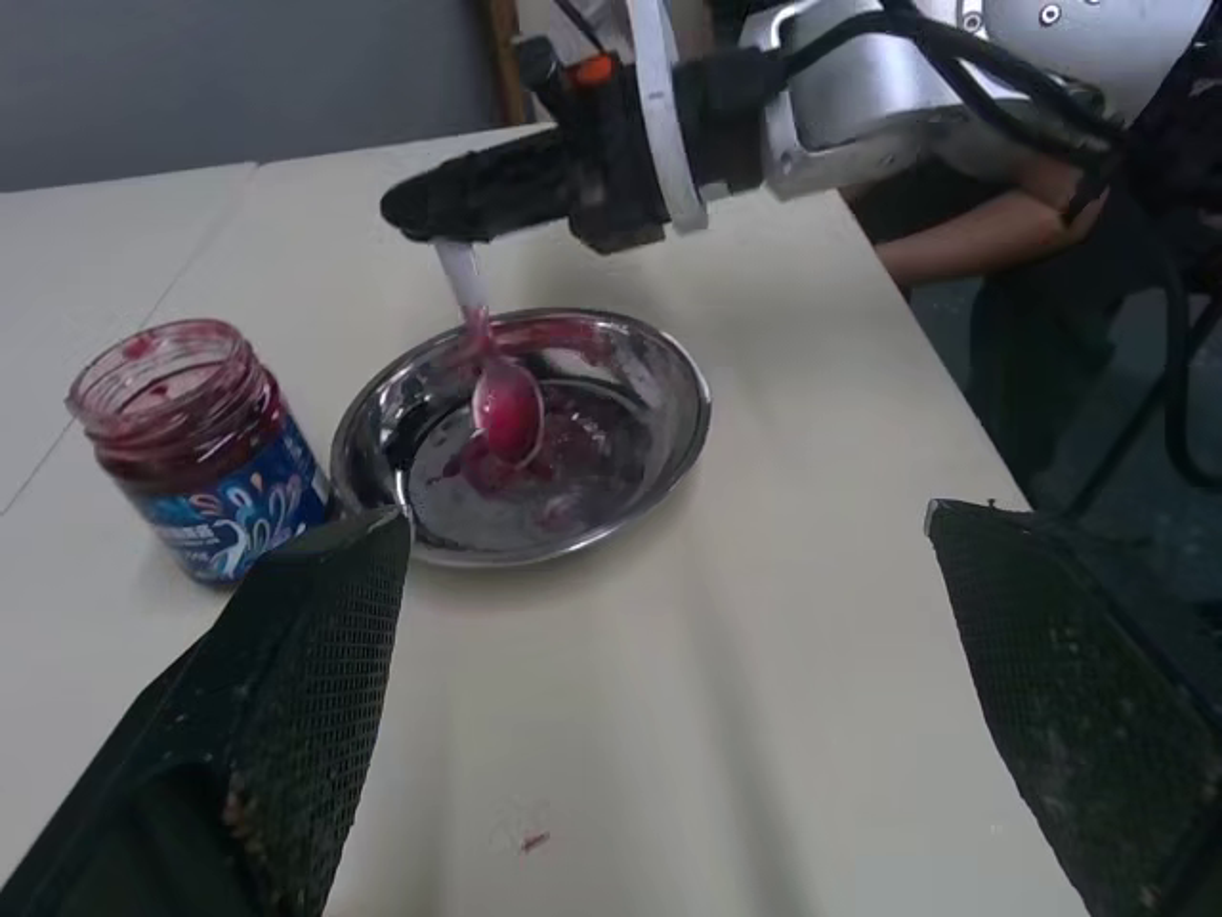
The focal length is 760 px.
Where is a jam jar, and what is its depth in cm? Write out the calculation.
Position in the image: (180, 409)
Opposite edges: (127, 496), (279, 391)
Span in the image = √((279 − 127)² + (496 − 391)²) = 185 px
Real span ≈ 5.5 cm
Depth = focal length × real span ÷ span in the image = 760 × 5.5 ÷ 185 = 22.6 cm
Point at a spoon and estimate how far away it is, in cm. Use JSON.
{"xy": [506, 402], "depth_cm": 28.2}
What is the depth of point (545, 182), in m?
0.27
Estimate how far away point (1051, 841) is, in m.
0.07
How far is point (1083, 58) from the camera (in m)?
0.22
